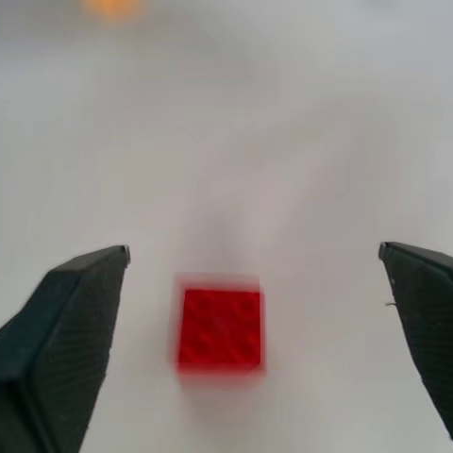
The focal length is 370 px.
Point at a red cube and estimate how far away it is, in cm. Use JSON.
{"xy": [220, 342], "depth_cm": 12.5}
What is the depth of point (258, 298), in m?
0.132
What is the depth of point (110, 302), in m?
0.089
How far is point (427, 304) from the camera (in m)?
0.080
